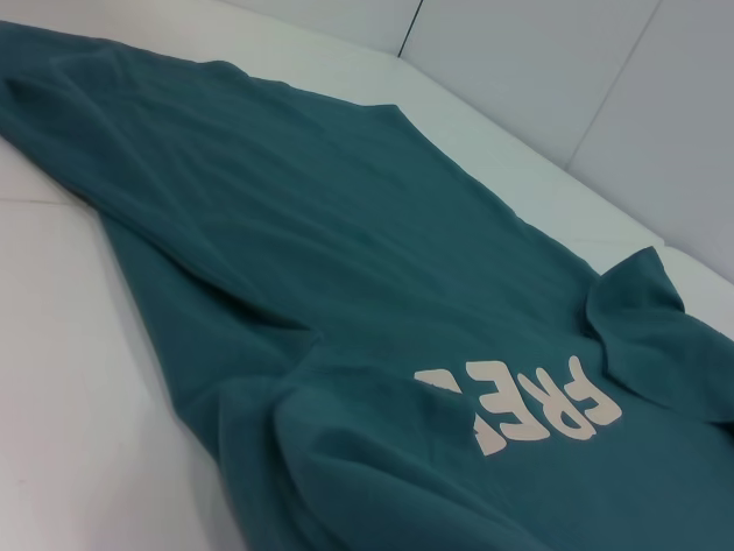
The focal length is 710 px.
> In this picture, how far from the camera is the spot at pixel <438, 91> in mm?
1134
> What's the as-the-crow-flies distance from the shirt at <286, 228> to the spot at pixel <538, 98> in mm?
693
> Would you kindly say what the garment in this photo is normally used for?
It is normally worn as clothing on the upper body.
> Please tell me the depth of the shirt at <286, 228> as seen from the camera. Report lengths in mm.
474
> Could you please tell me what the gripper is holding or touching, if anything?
No gripper is visible in the photo, so nothing can be seen being held or touched by it.
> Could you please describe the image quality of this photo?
The image is somewhat soft and slightly blurry, with little fine detail.
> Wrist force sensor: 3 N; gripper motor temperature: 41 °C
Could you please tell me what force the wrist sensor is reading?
The wrist force sensor is reading 3 N.
